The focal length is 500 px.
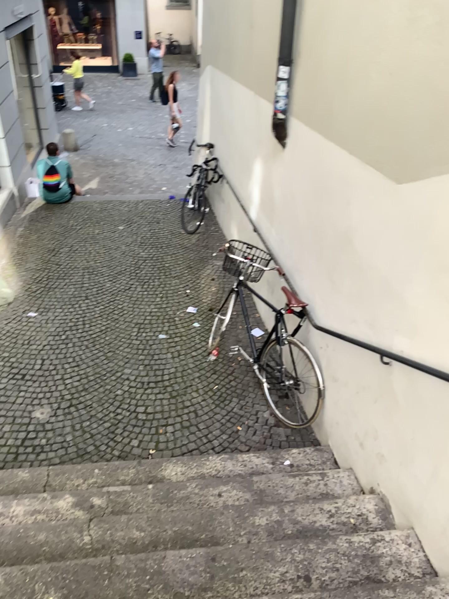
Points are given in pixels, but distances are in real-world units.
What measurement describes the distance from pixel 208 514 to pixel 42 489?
1.05 metres

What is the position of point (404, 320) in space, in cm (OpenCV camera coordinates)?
(88, 13, 241)

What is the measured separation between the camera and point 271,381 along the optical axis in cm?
423

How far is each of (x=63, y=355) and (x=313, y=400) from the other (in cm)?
222

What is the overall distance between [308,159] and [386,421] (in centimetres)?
195

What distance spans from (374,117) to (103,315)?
3.30 meters

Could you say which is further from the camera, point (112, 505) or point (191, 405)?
point (191, 405)

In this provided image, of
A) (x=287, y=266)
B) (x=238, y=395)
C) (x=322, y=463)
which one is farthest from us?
(x=287, y=266)

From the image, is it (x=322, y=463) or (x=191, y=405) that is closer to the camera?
(x=322, y=463)

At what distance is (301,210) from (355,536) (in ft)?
7.66

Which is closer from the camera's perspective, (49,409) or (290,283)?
(49,409)

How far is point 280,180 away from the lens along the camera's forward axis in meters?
4.36

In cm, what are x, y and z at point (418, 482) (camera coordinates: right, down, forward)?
(91, 88, 232)

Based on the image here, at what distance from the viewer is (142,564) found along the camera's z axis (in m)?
2.15

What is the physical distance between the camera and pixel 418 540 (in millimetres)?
2318

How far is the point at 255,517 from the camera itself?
2.54 metres

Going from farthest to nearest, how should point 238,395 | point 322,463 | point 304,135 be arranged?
point 238,395, point 304,135, point 322,463

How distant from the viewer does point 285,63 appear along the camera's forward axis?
3.73 m

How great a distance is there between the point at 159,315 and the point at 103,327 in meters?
0.56

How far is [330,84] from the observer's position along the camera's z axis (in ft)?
10.3

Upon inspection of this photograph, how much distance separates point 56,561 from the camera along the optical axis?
2.17 meters

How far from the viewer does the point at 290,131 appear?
402 cm

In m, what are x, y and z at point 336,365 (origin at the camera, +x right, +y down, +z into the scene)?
(0.75, 0.47, 3.26)
